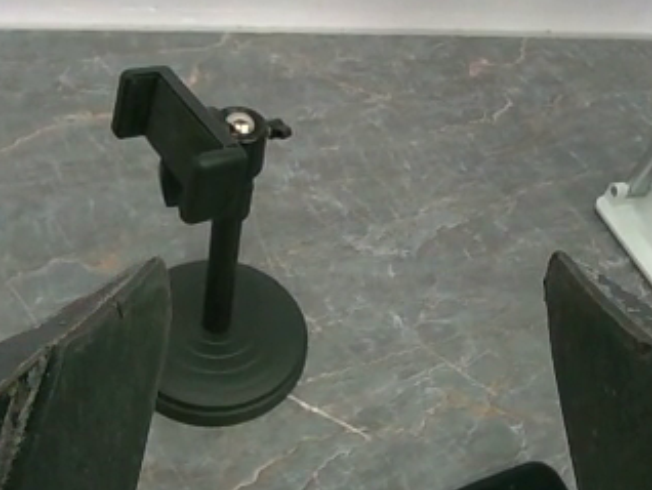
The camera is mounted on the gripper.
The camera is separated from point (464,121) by 69 cm.
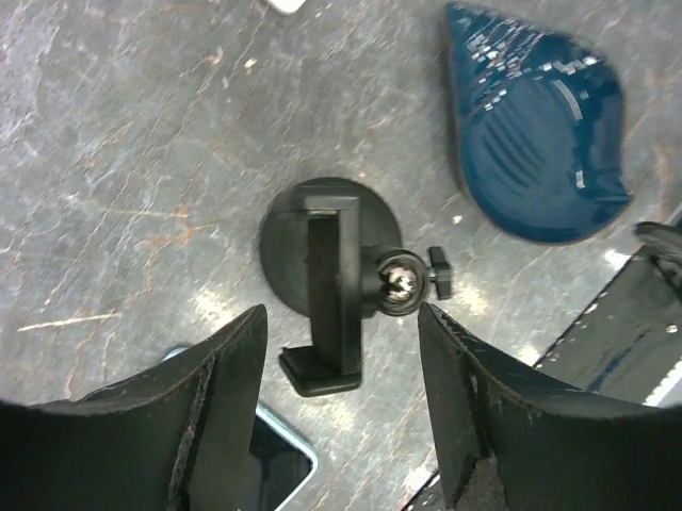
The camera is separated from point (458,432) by 9 cm.
